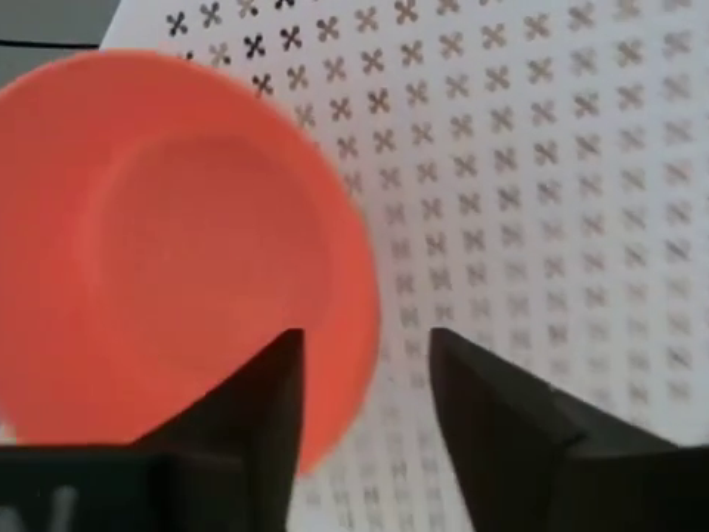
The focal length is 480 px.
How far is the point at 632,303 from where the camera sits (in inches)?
5.64

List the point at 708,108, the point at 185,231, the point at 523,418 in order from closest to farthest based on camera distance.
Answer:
the point at 523,418 < the point at 708,108 < the point at 185,231

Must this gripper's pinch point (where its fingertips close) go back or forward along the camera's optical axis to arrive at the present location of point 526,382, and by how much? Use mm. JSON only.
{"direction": "back", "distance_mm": 31}

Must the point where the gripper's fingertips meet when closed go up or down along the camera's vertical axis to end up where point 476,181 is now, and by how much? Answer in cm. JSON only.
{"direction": "up", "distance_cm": 4.4}

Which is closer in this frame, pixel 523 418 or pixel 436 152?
pixel 523 418

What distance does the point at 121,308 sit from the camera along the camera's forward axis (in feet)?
0.540

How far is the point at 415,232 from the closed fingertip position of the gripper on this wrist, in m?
0.048

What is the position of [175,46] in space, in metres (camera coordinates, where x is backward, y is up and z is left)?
(-0.139, 0.065, 0.054)

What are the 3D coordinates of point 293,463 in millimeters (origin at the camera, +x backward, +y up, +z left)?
(-89, -37, 12)

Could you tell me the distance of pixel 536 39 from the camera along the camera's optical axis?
0.128 m

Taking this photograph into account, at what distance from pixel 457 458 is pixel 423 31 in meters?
0.108

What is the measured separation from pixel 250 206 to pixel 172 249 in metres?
0.032

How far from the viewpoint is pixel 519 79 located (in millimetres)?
131

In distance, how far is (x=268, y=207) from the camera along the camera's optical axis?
149 millimetres

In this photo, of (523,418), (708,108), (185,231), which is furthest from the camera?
(185,231)

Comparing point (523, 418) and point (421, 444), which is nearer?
point (523, 418)

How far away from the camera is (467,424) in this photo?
85 mm

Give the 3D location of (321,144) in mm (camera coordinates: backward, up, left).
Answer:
(-141, 36, 10)

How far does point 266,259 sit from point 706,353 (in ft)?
0.440

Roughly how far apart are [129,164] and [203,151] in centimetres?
2.6

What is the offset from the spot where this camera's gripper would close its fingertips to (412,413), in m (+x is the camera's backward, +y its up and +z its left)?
(-0.050, -0.029, -0.015)

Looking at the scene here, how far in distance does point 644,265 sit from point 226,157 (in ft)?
0.416

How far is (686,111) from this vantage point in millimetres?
129

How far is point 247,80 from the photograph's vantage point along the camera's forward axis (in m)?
0.139

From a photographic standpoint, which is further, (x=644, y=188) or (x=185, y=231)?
(x=185, y=231)

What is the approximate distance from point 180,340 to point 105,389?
1.22 inches

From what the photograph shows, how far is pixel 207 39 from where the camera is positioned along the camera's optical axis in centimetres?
13.8
